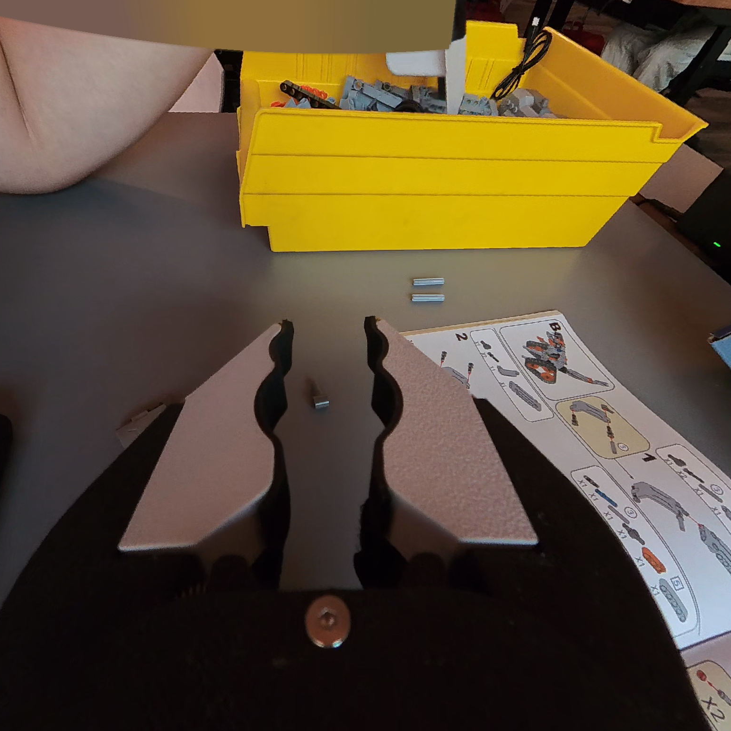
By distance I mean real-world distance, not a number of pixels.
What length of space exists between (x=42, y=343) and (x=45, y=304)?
31 millimetres

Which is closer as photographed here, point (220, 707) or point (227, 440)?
point (220, 707)

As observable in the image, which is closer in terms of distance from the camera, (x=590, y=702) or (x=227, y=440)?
(x=590, y=702)

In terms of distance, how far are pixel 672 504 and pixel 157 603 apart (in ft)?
0.721

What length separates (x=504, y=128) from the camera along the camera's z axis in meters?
0.226

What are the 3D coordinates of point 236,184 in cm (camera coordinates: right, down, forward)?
(-11.6, -16.2, 32.5)

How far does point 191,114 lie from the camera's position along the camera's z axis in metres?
0.390

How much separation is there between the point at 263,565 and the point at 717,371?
12.05 inches

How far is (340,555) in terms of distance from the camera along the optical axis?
16.7cm

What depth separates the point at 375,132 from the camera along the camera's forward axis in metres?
0.212

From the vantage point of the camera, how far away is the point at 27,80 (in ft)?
0.704

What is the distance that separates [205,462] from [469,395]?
0.064 m

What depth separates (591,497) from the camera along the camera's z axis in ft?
0.618

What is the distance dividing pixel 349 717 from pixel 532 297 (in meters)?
0.292

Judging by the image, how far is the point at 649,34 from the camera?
182.8 centimetres

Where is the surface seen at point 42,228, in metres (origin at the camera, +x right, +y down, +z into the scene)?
(-0.236, -0.101, 0.255)

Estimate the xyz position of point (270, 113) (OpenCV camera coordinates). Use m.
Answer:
(-0.050, -0.132, 0.191)

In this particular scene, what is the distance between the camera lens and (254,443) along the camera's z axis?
0.081 metres

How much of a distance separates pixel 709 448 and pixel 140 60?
0.408 meters

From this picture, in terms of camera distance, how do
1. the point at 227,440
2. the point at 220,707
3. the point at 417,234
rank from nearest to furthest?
the point at 220,707
the point at 227,440
the point at 417,234

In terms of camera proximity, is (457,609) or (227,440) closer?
(457,609)

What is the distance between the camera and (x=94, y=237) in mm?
259

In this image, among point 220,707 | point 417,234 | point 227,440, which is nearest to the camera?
point 220,707
